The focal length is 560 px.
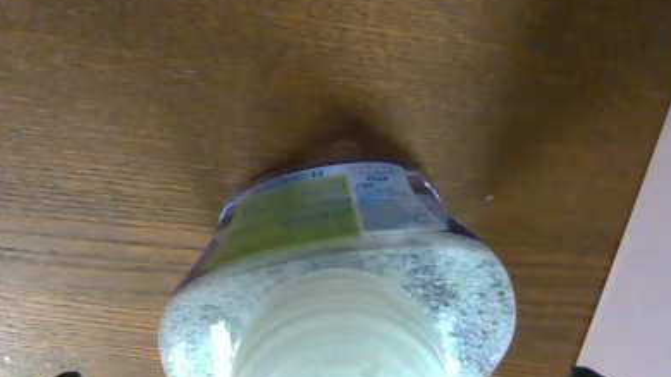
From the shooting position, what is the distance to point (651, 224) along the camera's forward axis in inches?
8.18

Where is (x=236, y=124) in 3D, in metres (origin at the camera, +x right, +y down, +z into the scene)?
(-0.037, -0.024, 0.212)

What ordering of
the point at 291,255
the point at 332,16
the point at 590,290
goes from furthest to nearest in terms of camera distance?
the point at 590,290
the point at 332,16
the point at 291,255

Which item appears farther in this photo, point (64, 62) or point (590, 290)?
point (590, 290)

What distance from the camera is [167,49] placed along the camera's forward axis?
0.674 ft

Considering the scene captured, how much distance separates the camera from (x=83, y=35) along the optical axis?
0.204 meters

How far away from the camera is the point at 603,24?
0.206m

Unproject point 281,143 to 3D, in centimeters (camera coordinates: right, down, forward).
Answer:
(-2.1, -1.7, 21.4)

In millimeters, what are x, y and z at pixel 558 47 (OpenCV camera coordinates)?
(82, -52, 208)

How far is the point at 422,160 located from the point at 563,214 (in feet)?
0.201

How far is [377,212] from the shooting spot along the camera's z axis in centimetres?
14.2

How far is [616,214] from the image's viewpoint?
8.77 inches

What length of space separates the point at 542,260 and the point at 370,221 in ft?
0.389

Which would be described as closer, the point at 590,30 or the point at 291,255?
the point at 291,255

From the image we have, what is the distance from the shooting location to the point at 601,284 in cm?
23.0

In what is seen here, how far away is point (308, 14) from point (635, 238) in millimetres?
151

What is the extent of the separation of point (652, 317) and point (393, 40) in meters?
0.135

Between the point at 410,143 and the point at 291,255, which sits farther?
the point at 410,143

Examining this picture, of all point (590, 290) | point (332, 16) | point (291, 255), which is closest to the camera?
point (291, 255)

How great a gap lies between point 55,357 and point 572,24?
246 millimetres

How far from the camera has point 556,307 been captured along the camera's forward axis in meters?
0.232

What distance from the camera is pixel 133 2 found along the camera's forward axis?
0.201 metres

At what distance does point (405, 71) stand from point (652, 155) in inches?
4.04
